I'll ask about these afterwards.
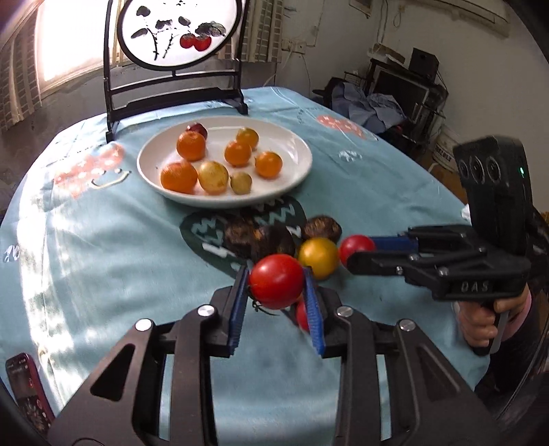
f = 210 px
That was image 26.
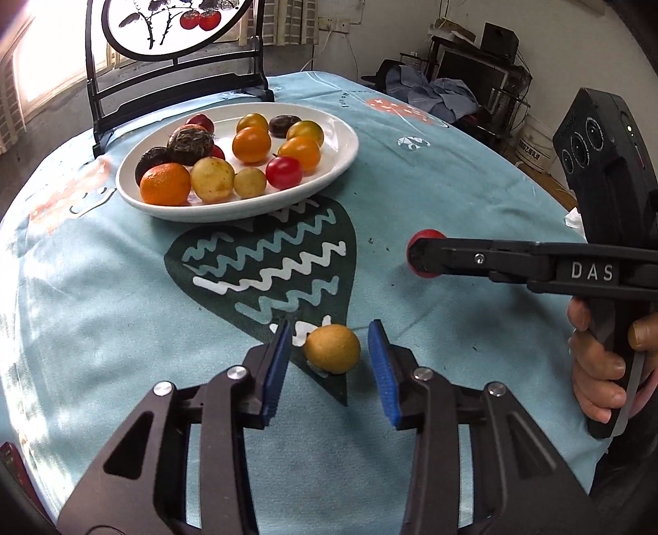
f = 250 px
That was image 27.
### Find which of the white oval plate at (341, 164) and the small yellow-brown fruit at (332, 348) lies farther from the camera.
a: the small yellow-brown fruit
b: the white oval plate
b

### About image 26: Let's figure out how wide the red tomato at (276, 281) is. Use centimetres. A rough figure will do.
3cm

